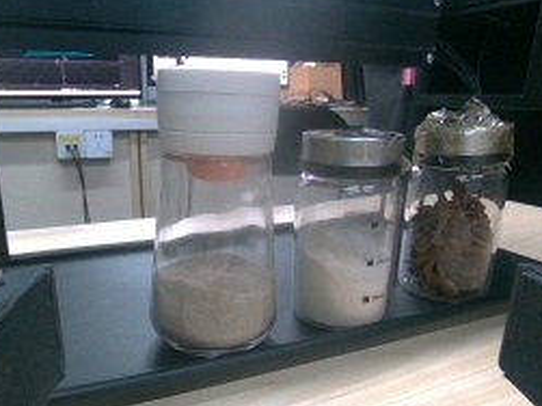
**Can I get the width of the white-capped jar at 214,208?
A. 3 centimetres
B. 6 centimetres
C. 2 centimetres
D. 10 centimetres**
B

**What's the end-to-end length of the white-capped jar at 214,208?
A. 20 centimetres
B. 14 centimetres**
B

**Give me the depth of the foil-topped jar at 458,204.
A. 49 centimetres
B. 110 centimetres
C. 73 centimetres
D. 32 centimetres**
D

